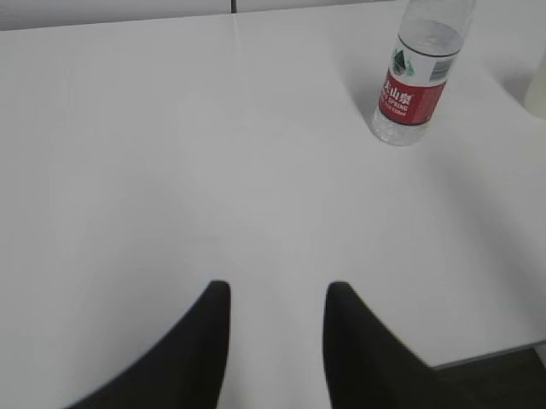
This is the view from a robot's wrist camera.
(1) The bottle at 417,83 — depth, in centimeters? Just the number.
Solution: 41.1
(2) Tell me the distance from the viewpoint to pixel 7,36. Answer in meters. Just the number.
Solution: 0.593
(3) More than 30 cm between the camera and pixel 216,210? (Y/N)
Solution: Y.
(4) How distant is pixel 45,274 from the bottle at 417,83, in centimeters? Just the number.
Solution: 38.0
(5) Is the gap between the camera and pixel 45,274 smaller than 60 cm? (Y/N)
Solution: Y.
